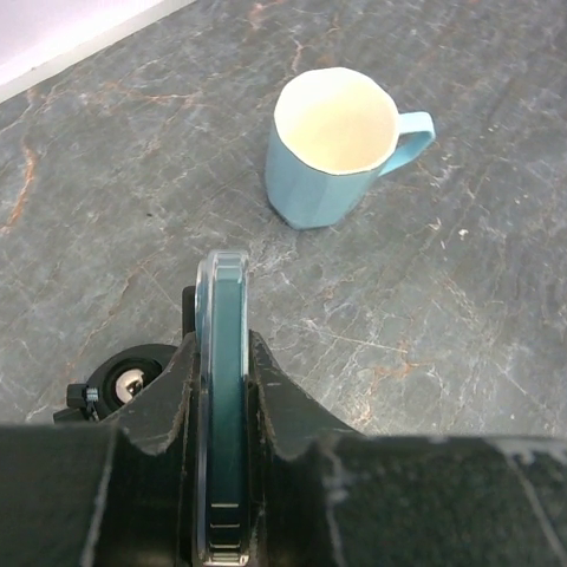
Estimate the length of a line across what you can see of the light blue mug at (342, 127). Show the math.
Real size ≈ 10.7 cm
Endpoints: (267, 189), (386, 92)
Size in pixels = √((386 − 267)² + (189 − 92)²) = 154 px
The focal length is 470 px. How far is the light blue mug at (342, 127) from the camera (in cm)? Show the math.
Distance = focal length × real size / size in pixels = 470 × 10.7 / 154 = 32.7 cm
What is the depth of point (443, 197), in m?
0.41
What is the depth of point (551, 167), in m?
0.43
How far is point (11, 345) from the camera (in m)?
0.35
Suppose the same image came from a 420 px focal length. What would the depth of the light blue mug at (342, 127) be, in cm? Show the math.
Distance = focal length × real size / size in pixels = 420 × 10.7 / 154 = 29.2 cm
